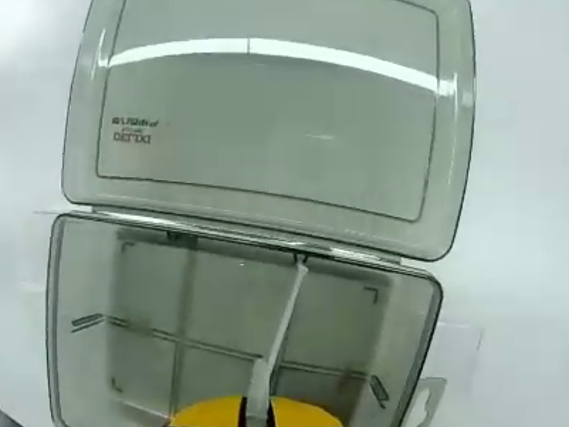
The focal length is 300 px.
Input: Out of pixel x=321, y=379 and pixel x=179, y=65, which one is the farther away?
Output: pixel x=321, y=379
Input: Give me the difference in range between pixel x=54, y=196 and pixel x=84, y=288, the first being farther. [millimetres]
Output: 30
Input: Find the distance between pixel x=58, y=165 and the camera. [millimetres]
Output: 158
